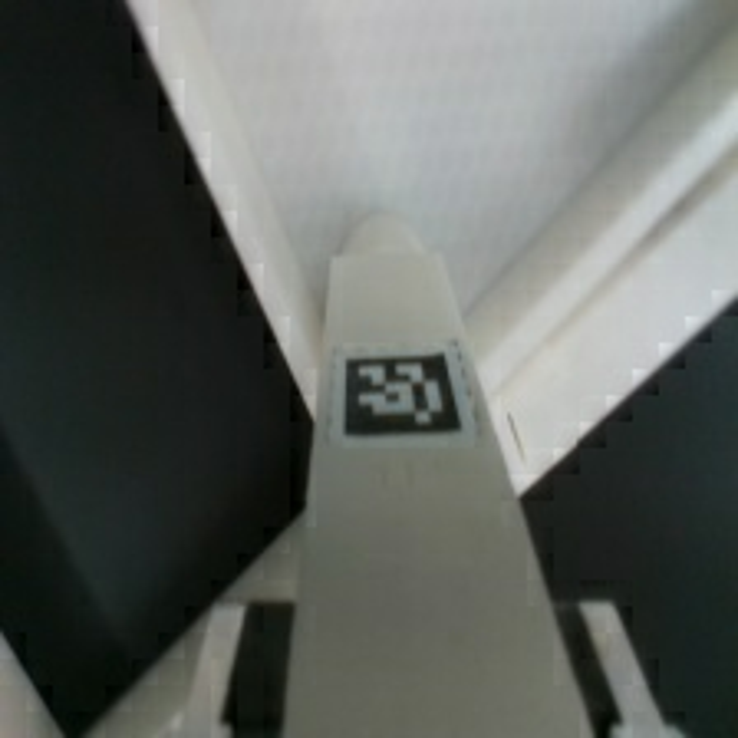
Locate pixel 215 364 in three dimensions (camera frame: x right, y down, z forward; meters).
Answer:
(-0.055, 0.000, 0.180)

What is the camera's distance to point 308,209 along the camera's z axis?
0.170m

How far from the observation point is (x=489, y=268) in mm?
177

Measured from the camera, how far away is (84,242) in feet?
0.556

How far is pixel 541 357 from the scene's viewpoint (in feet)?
0.505

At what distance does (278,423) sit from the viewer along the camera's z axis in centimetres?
18.6

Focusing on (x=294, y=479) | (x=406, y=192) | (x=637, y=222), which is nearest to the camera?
(x=637, y=222)

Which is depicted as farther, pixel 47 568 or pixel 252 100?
pixel 47 568

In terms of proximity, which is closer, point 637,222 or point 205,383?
point 637,222

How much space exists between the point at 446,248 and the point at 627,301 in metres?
0.056

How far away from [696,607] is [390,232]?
155mm

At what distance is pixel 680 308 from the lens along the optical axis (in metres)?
0.151

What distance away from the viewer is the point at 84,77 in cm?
15.9

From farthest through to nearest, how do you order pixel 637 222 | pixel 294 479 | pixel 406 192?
pixel 294 479 → pixel 406 192 → pixel 637 222

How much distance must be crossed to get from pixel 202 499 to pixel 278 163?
75 millimetres

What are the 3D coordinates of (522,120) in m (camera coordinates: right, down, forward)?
(0.048, -0.044, 0.168)

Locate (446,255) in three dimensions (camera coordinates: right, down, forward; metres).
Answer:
(0.024, -0.021, 0.176)

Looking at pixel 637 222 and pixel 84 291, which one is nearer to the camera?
pixel 637 222

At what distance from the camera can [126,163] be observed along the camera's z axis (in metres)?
0.165

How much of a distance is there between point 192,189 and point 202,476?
58 millimetres

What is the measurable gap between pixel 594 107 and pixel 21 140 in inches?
7.12

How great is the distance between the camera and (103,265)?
0.171m

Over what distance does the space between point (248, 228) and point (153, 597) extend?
0.335 feet
